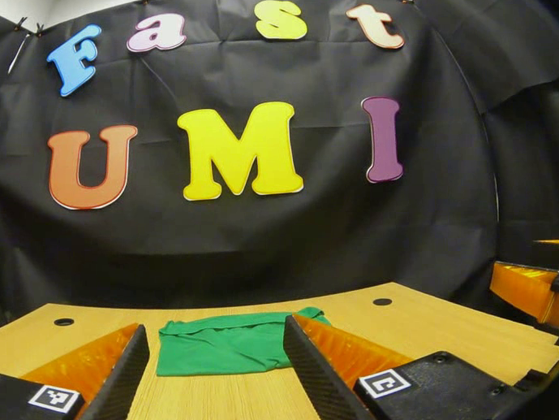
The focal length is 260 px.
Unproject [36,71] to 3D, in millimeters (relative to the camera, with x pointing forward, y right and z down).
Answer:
(529, -892, -620)

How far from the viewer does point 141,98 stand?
674 millimetres

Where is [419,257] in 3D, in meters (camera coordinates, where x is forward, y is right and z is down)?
(0.760, 0.469, 0.175)

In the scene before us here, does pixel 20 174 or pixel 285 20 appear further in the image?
pixel 285 20

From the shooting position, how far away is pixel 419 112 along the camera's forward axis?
2.421 ft

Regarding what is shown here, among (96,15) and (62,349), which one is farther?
(96,15)

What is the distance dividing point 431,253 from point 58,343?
3.479 feet

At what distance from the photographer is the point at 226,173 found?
707mm

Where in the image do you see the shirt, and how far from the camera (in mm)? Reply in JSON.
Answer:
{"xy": [222, 344], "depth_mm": 461}

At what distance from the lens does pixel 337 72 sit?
71.5 cm

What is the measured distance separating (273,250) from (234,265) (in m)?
0.120

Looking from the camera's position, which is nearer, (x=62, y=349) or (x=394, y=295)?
(x=62, y=349)

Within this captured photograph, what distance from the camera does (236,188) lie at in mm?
714

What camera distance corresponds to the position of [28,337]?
1.028 feet

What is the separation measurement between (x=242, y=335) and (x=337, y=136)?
63.2cm

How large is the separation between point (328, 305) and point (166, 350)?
0.412 meters

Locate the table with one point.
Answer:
[425, 330]

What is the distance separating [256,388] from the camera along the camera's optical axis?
324 millimetres

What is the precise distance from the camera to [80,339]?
388mm
